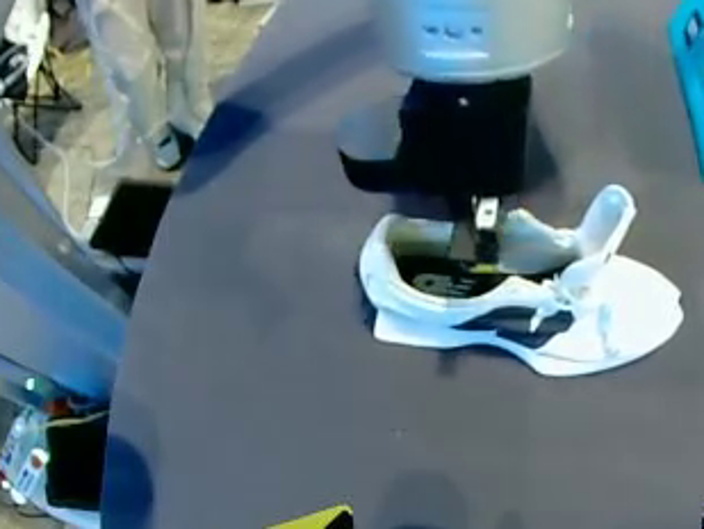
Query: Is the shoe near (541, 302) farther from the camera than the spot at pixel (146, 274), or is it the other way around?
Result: The spot at pixel (146, 274).
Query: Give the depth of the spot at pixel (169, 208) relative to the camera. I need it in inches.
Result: Around 21.9 in.
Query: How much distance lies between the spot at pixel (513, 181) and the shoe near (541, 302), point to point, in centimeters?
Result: Around 12.6 cm.
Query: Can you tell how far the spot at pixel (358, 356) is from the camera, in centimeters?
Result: Around 43.4 cm.
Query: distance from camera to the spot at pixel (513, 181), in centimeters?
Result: Around 25.4 cm.
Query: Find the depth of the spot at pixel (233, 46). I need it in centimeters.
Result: Around 196.7 cm.
